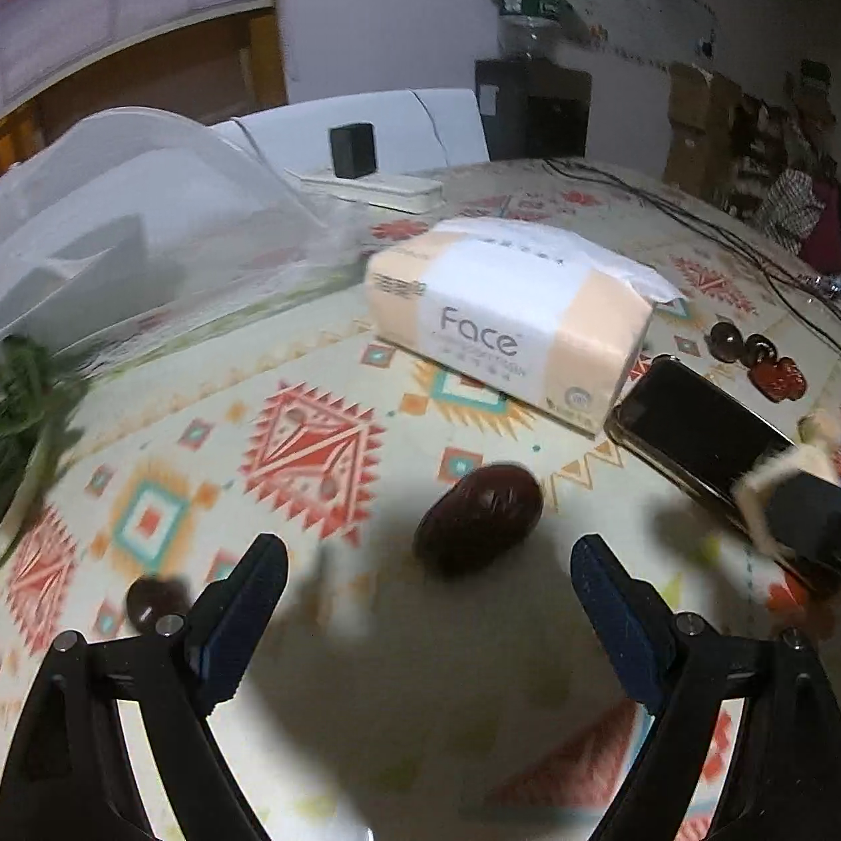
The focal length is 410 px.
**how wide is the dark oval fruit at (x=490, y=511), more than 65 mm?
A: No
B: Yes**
A

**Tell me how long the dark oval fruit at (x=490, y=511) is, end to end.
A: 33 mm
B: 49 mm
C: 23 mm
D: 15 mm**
B

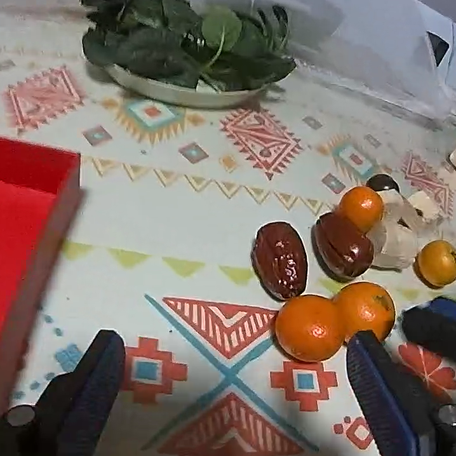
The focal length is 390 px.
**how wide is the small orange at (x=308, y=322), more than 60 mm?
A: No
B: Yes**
A

